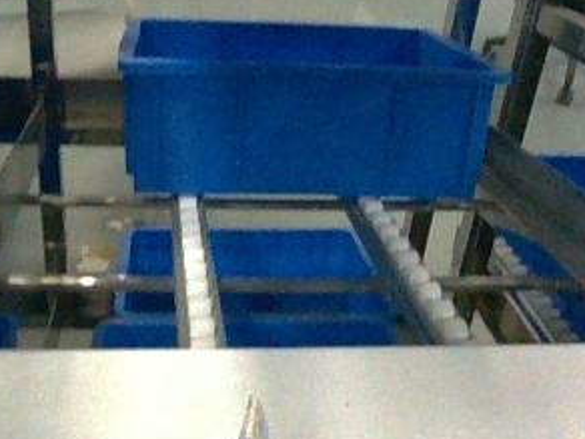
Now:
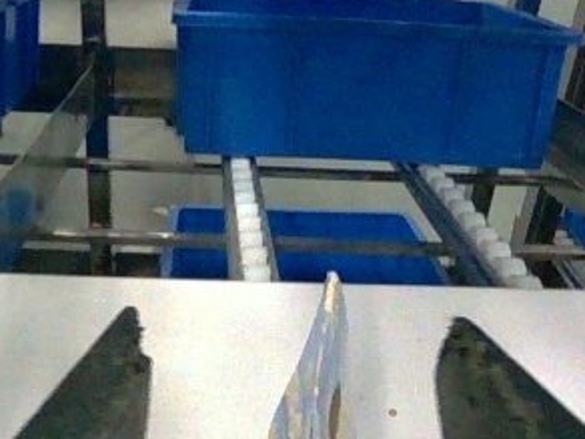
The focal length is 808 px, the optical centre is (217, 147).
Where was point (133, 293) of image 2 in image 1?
[82, 367]
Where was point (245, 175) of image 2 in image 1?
[192, 215]
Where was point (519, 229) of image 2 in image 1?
[458, 251]
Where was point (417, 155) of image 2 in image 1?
[357, 189]
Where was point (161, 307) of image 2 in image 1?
[108, 381]
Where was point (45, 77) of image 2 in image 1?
out of view
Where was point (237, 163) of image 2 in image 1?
[184, 202]
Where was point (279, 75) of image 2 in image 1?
[223, 117]
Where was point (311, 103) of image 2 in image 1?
[254, 142]
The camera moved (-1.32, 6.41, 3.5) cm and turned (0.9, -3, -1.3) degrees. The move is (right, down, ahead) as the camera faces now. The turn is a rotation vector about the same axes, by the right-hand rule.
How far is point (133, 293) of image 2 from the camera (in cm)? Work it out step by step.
In image 1: (82, 367)
Lens distortion: small
Corrected for the turn = (82, 367) rotated by (-0.9, 3, 1.3) degrees = (120, 376)
Shift in y = 376 - 293 = 83 px
Pixels from centre = 376 - 147 = 229 px
Depth = (focal length * move down - pixels from centre * move ahead) / shift = (808 * 6.41 - 229 * 3.5) / 83 = (5179.28 - 801.5) / 83 = 4377.78 / 83 = 52.7 cm
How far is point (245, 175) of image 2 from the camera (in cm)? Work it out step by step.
In image 1: (192, 215)
Lens distortion: small
Corrected for the turn = (192, 215) rotated by (-0.9, 3, 1.3) degrees = (233, 228)
Shift in y = 228 - 175 = 53 px
Pixels from centre = 228 - 147 = 81 px
Depth = (focal length * move down - pixels from centre * move ahead) / shift = (808 * 6.41 - 81 * 3.5) / 53 = (5179.28 - 283.5) / 53 = 4895.78 / 53 = 92.4 cm
